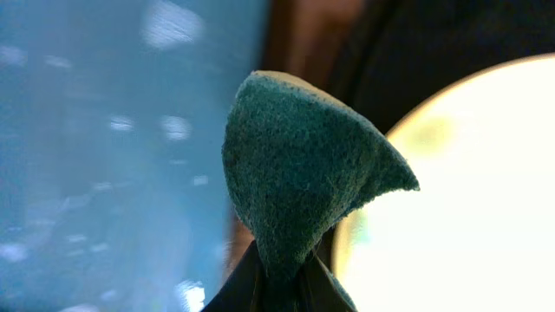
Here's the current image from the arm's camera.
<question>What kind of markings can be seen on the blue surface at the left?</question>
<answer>pale, shiny blotches</answer>
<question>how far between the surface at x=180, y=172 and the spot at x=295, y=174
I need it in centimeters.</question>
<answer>10.8 centimeters</answer>
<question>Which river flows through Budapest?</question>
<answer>the Danube</answer>
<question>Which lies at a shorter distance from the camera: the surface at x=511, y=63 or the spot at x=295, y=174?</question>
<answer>the spot at x=295, y=174</answer>
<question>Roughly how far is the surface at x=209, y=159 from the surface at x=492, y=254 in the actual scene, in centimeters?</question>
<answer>16.2 centimeters</answer>
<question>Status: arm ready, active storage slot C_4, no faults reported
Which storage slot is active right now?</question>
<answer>The active storage slot is C_4.</answer>
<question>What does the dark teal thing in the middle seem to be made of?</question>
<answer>It seems to be made of a soft, fabric-like material.</answer>
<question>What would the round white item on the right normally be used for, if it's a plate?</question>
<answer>serving food</answer>
